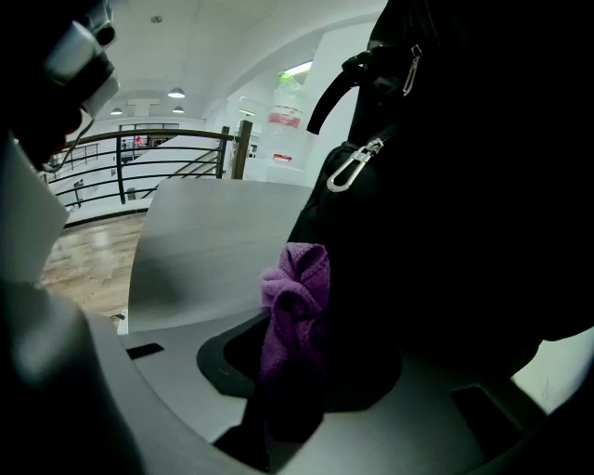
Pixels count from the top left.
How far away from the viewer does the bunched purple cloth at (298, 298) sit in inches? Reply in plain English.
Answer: I'd estimate 3.2 inches.
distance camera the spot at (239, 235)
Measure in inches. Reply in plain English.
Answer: Estimated at 9.7 inches.
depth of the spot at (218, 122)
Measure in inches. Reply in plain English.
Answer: That's 121.8 inches.
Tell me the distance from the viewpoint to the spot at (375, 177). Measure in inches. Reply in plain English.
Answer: 2.8 inches.
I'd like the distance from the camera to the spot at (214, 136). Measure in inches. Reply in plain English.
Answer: Its depth is about 57.0 inches.
